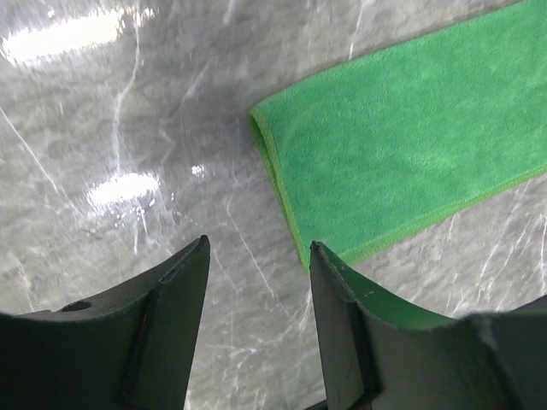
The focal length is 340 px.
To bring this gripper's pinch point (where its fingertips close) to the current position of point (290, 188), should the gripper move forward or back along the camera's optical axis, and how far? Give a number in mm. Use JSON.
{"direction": "forward", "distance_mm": 78}

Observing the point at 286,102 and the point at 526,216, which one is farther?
the point at 526,216

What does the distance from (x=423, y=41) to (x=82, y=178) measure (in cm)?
22.7

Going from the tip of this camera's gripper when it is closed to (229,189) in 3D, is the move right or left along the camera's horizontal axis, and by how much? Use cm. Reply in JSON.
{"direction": "left", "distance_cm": 2.2}

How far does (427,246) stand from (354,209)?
0.10 m

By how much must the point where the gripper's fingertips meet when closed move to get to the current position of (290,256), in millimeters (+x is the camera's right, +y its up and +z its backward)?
(20, -21, -109)

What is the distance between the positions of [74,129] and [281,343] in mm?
234

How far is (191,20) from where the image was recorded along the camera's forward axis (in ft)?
0.57

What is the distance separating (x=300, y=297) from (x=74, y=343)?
0.798 feet

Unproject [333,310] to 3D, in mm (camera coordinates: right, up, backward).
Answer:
(17, -29, -93)

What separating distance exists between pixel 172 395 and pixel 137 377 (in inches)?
1.26

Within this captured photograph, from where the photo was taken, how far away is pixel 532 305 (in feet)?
1.33

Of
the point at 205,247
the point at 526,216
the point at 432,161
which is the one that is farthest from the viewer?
the point at 526,216

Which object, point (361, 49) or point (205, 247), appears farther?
point (361, 49)

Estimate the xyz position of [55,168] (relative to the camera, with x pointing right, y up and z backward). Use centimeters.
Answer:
(-12.0, 2.1, -18.3)

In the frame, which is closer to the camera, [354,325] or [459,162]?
[354,325]

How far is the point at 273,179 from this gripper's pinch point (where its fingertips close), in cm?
8.4

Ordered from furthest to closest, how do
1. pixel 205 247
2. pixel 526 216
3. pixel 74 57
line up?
1. pixel 526 216
2. pixel 74 57
3. pixel 205 247

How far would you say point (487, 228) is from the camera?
317 millimetres

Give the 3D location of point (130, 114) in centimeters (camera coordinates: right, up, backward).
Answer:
(-7.8, 5.1, -18.3)

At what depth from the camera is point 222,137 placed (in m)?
0.20

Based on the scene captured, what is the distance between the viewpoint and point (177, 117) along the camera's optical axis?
191mm

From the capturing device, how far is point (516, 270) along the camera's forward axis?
362mm

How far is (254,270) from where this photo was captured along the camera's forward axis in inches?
10.00

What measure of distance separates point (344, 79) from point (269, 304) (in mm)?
179

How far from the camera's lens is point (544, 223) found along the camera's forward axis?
34.1 cm

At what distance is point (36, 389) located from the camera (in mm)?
48
